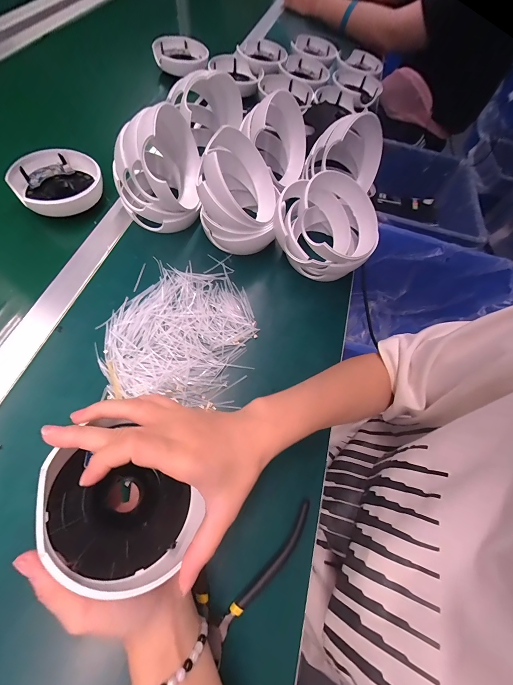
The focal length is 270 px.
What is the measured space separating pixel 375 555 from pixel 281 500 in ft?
0.33

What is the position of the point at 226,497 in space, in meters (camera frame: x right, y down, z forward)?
(-0.021, 0.107, 0.186)

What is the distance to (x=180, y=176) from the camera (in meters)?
0.42

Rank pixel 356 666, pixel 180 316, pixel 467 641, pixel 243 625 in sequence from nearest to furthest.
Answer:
pixel 467 641
pixel 356 666
pixel 243 625
pixel 180 316

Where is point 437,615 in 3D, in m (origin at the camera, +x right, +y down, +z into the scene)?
(0.114, 0.172, 0.170)

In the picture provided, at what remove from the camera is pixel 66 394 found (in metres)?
0.30

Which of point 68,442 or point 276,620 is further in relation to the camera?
point 276,620

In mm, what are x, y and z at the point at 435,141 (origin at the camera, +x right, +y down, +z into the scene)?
(849, -951, 1286)

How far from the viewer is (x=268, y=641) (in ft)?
0.73

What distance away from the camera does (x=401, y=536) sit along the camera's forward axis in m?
0.20

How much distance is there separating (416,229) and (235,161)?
0.65m

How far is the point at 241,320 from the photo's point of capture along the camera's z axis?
0.36 m

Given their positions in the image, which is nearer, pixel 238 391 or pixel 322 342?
pixel 238 391

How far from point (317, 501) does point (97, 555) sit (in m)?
0.20

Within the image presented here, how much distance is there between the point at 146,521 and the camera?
0.20 m

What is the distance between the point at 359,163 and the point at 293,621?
2.088 feet

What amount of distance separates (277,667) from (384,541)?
13.6cm

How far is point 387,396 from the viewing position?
0.30m

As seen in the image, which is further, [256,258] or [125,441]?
[256,258]

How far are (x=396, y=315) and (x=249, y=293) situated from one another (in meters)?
0.82

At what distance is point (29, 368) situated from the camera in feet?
0.99

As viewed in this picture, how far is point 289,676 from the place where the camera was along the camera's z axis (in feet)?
0.71

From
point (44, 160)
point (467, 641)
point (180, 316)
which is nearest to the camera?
point (467, 641)
